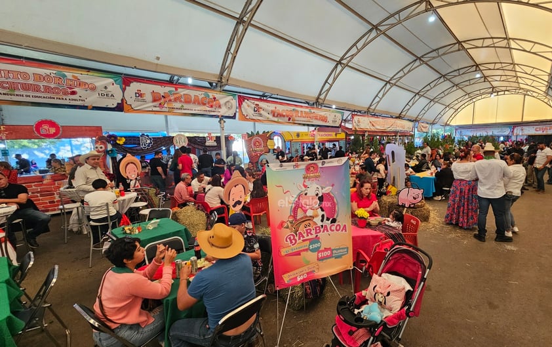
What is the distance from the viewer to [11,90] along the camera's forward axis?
417 centimetres

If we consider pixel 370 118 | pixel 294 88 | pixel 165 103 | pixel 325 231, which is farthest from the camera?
pixel 370 118

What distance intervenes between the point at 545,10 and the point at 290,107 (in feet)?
24.9

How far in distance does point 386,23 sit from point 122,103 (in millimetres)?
9107

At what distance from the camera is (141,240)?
2.91m

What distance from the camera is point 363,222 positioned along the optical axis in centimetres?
320

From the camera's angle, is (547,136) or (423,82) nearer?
(423,82)

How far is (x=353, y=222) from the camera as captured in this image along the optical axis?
11.1 ft

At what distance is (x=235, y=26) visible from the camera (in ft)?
21.1

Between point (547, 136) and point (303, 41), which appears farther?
point (547, 136)

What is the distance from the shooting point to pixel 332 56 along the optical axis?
926 cm

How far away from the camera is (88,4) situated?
4539mm

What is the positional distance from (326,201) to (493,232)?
15.5 ft

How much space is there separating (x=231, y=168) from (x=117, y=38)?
440 centimetres

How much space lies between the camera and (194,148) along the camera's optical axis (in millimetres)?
10141

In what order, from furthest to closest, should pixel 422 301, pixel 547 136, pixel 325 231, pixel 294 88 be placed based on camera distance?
pixel 547 136 → pixel 294 88 → pixel 422 301 → pixel 325 231

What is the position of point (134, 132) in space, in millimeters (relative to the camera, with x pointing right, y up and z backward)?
(-5843, 1708, -9523)

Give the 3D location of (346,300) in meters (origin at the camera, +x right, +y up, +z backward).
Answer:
(0.61, -1.10, -2.01)

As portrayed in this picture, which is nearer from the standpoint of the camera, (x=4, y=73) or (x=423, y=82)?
(x=4, y=73)

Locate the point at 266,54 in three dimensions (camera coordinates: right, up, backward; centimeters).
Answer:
(-32, 396, -764)

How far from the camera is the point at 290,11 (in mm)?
6516

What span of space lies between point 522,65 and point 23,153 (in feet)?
75.8

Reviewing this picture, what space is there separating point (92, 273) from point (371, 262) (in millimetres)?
4111
